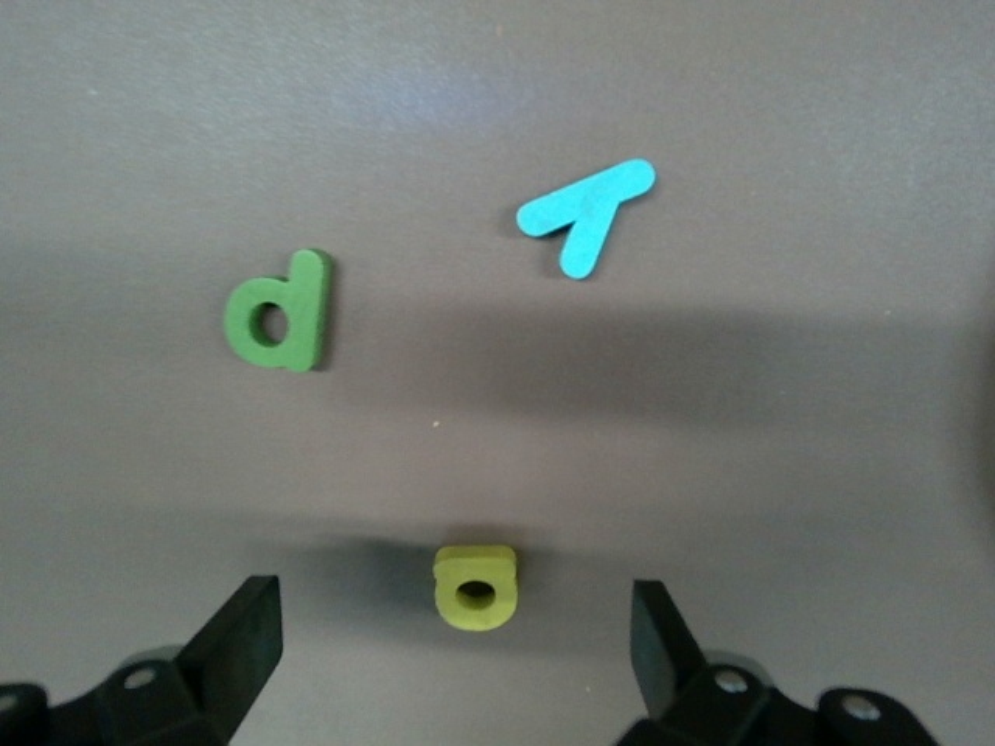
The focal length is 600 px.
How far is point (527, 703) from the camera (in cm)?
19.4
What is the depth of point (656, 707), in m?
0.124
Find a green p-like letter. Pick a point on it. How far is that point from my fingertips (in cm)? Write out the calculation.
Where the fingertips would meet: pixel (461, 594), depth ≈ 16.4 cm
Green p-like letter: pixel (299, 296), depth ≈ 15.5 cm
Forward = object depth - fingertip depth = 15.5 - 16.4 = -0.9 cm
Right of the fingertips ≈ -4.1 cm
Down from the fingertips ≈ -8.0 cm
Distance = √(forward² + right² + down²) = √((-0.9)² + (-4.1)² + (-8.0)²) = 9.0 cm
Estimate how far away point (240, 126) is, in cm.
15.1
